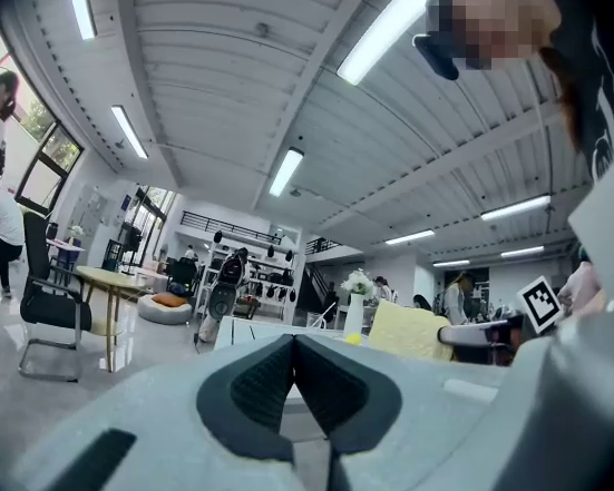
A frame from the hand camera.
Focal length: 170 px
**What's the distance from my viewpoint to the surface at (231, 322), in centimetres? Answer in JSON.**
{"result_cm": 63.9}

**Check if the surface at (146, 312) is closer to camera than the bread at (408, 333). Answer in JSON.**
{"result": false}

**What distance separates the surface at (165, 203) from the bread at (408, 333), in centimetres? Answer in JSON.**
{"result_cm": 645.3}

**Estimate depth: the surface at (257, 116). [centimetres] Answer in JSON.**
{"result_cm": 178.6}

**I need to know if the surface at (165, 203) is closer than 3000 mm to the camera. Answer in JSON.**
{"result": false}

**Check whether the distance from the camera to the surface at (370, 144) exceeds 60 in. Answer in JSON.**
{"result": true}

